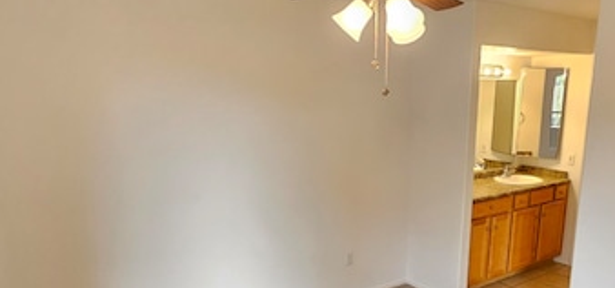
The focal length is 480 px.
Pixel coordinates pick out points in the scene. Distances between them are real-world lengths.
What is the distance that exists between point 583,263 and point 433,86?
170 centimetres

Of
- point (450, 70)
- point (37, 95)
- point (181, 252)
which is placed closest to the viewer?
point (37, 95)

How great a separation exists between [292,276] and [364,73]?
5.39ft

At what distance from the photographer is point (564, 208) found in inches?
183

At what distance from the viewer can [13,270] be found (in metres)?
2.60

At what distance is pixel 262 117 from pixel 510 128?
9.08 ft

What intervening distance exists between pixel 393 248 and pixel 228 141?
1832mm

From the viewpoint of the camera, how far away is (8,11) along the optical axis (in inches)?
98.6

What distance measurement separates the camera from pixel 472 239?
3848mm

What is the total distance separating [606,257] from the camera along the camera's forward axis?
2703 mm

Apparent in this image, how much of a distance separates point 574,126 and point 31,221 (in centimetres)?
461

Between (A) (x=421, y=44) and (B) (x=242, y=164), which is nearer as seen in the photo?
(B) (x=242, y=164)

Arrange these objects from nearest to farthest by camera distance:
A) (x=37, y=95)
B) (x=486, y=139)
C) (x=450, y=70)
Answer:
1. (x=37, y=95)
2. (x=450, y=70)
3. (x=486, y=139)

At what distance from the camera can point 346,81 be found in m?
3.63

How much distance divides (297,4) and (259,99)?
0.70 m

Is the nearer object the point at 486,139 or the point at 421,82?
the point at 421,82

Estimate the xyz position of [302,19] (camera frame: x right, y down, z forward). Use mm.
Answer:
(-16, -846, 3374)

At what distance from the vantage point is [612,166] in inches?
105

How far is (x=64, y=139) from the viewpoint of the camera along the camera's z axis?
8.79 ft

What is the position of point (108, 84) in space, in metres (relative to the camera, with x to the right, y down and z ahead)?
(-1.09, -0.32, 2.77)

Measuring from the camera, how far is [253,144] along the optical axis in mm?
3270

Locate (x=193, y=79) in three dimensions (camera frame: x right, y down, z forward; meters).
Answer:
(-0.68, -0.38, 3.02)

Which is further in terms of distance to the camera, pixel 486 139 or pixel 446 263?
pixel 486 139
